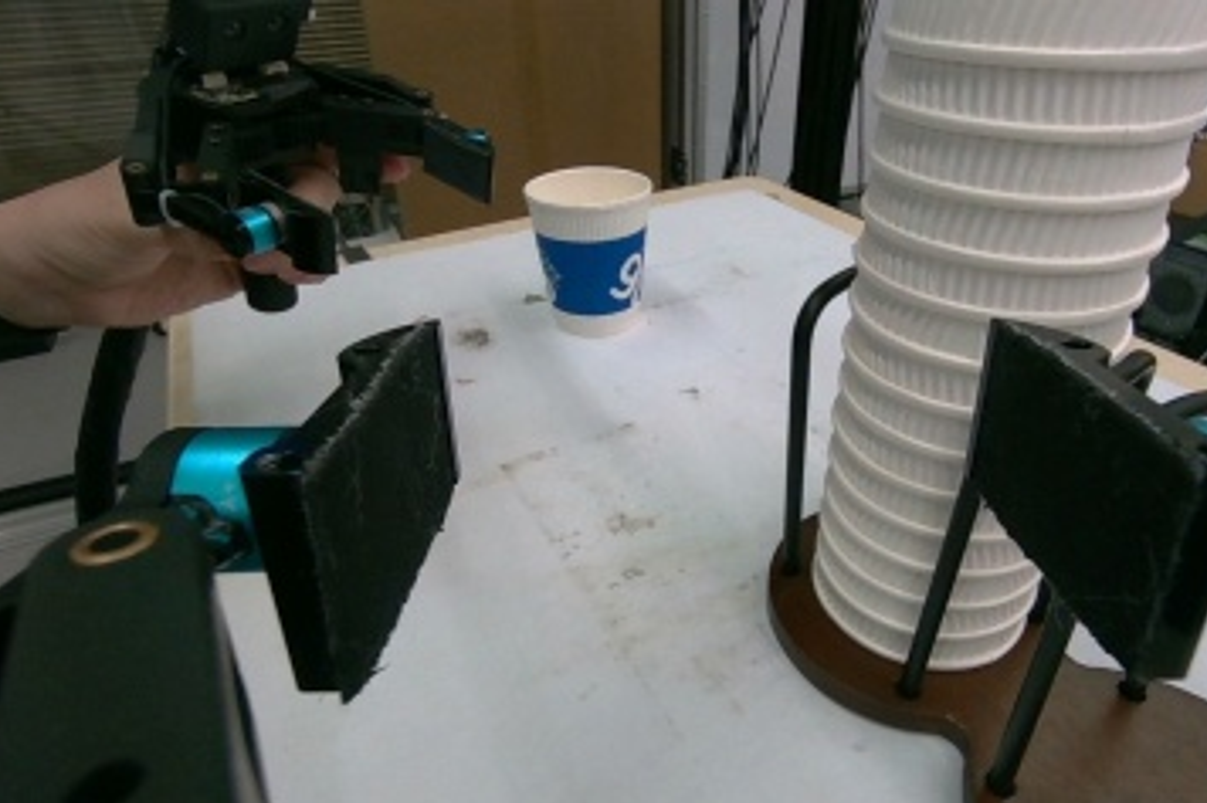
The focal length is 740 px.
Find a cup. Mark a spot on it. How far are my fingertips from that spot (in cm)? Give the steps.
Where the fingertips would meet: at (711, 462), depth ≈ 11.2 cm
Cup: at (571, 221), depth ≈ 43.3 cm
Forward = object depth − fingertip depth = 43.3 − 11.2 = 32.1 cm
Right of the fingertips ≈ -5.7 cm
Down from the fingertips ≈ -11.8 cm
Distance = √(forward² + right² + down²) = √(32.1² + (-5.7)² + (-11.8)²) = 34.7 cm
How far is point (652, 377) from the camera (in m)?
0.438
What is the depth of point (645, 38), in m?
1.906
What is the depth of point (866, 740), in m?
0.242
